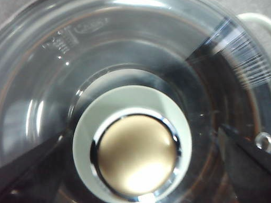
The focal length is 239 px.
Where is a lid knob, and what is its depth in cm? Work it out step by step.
Position in the image: (134, 152)
Edge pixels: (107, 184), (165, 126)
Apparent span = sqrt((165 - 107)^2 + (184 - 126)^2) = 82 px
Actual span ≈ 3.9 cm
Depth = focal length * actual span / apparent span = 239 * 3.9 / 82 = 11.4 cm
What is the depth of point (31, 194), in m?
0.087
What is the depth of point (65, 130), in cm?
26.1
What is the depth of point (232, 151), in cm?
10.6
